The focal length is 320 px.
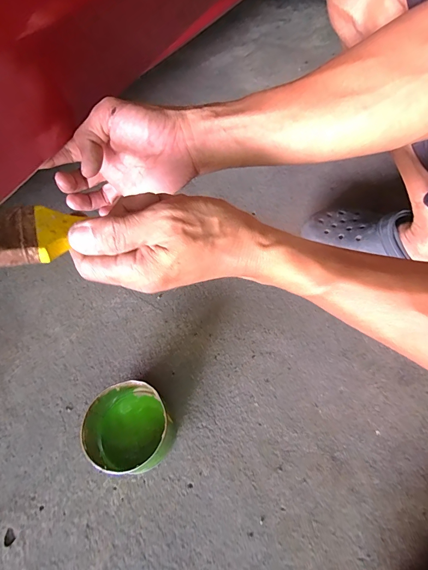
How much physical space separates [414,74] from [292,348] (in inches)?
13.78

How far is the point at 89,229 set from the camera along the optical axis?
0.694ft

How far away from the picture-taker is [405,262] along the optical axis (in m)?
0.219

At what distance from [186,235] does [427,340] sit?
6.36 inches

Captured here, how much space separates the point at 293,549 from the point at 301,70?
3.354ft

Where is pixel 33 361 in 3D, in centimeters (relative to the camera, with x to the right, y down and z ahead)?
(-28.2, 11.9, 50.1)

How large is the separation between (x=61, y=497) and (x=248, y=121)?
48.0 cm

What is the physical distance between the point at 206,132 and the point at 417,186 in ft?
0.928

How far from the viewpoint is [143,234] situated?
0.204 meters

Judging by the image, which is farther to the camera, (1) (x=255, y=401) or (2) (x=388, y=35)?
(1) (x=255, y=401)

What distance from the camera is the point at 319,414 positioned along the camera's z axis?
1.404 ft

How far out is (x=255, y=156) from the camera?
29.3cm

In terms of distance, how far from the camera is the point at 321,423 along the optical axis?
422mm

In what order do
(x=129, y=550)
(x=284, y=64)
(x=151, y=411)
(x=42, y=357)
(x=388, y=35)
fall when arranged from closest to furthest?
(x=388, y=35)
(x=129, y=550)
(x=151, y=411)
(x=42, y=357)
(x=284, y=64)

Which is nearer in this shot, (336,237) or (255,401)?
(255,401)

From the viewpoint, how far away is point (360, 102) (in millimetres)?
244

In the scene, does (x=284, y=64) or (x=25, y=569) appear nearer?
(x=25, y=569)

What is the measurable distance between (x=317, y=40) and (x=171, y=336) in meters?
0.991

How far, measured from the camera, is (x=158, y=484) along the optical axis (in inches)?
15.77

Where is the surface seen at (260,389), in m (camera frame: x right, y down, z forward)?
(0.065, 0.146, 0.450)

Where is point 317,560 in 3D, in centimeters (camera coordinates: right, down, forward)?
(11.4, 30.3, 35.3)

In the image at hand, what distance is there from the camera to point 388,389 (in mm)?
443

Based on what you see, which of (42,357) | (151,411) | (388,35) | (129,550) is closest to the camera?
(388,35)
